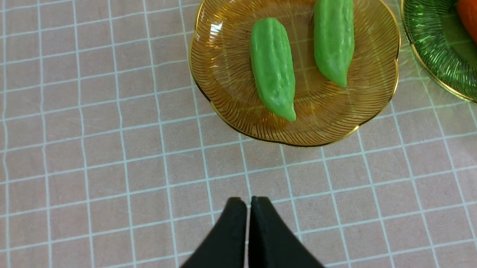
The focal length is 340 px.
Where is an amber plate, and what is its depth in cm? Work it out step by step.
Position in the image: (335, 109)
Edge pixels: (192, 73), (398, 73)
Apparent size = 398 - 192 = 206 px
True size ≈ 24.0 cm
Depth = focal length · true size / apparent size = 340 · 24.0 / 206 = 39.6 cm
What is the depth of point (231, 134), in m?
0.413
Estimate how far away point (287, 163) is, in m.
0.404
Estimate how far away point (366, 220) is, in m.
0.390
